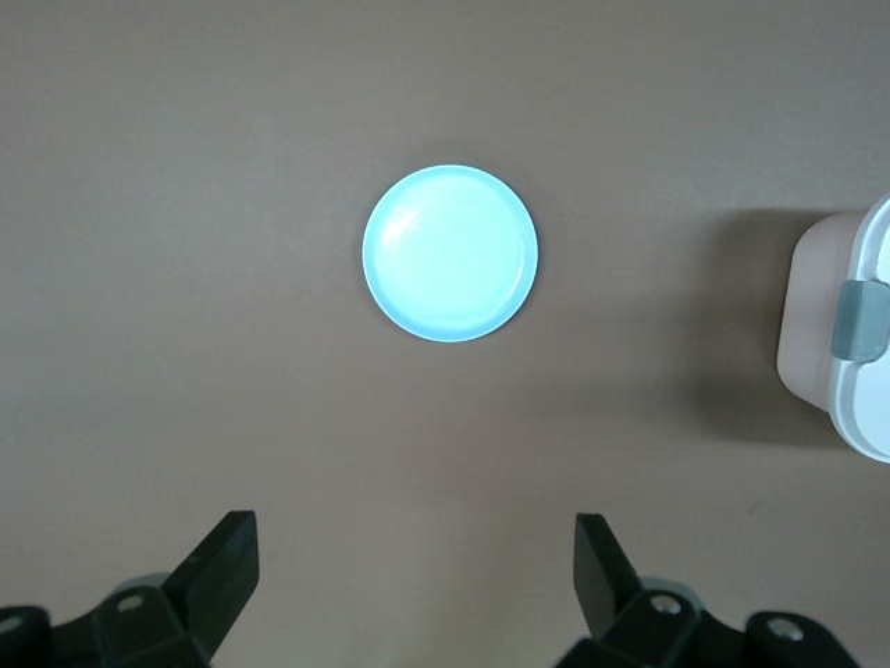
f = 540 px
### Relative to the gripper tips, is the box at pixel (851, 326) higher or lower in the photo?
higher

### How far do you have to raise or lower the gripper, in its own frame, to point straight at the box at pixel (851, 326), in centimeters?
up by 5.0 cm

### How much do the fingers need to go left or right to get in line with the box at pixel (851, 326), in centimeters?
right by 33.4 cm

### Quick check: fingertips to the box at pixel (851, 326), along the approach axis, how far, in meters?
~0.272 m

